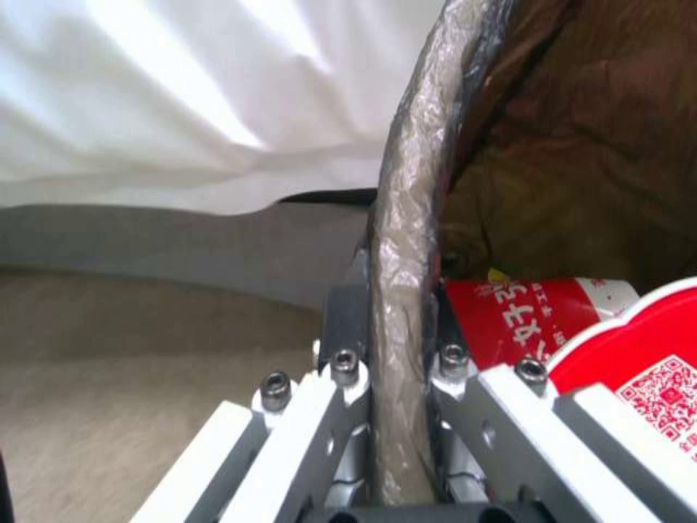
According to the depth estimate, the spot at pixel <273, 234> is 0.474 m from the camera.
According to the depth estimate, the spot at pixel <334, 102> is 0.281 m from the camera.
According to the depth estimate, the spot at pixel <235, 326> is 0.530 m from the camera.
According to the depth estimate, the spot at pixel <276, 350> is 0.520 m from the camera.
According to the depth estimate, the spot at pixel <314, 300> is 0.544 m from the camera.
